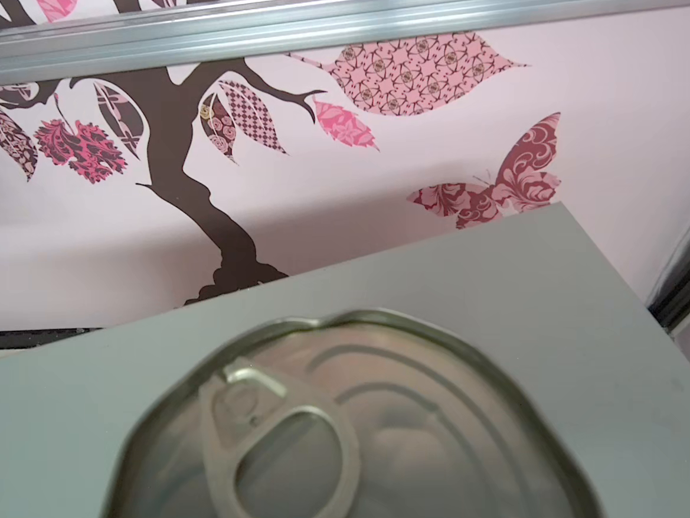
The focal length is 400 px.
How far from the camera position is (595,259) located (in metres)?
0.217

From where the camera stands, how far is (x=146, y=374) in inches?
8.32

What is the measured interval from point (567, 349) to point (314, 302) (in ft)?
0.429

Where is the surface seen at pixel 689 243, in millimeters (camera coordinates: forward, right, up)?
(506, 444, 19)

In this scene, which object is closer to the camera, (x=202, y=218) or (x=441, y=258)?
(x=441, y=258)

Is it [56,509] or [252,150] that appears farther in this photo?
[252,150]

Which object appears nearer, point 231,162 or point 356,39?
point 356,39

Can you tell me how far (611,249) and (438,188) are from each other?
0.262 m

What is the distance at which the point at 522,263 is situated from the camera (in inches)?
8.68

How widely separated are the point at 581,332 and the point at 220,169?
38.6 centimetres

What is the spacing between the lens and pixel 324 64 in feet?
1.178

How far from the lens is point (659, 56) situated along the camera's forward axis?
344 mm

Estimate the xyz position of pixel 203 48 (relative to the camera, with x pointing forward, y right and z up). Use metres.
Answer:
(0.310, -0.108, 0.150)

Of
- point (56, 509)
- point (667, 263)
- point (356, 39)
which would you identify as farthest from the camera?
point (667, 263)

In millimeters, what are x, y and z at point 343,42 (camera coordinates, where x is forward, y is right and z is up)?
(300, -1, 151)

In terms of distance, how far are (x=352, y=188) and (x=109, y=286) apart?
412mm

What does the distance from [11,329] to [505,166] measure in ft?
2.716

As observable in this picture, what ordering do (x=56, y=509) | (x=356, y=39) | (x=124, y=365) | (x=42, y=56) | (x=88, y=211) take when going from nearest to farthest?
(x=56, y=509)
(x=124, y=365)
(x=356, y=39)
(x=42, y=56)
(x=88, y=211)

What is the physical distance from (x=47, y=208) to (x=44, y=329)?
11.63 inches

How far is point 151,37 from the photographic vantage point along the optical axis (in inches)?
12.32

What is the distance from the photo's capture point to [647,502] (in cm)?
15.1

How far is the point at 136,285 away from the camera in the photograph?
1.999 feet

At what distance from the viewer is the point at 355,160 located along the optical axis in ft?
1.436
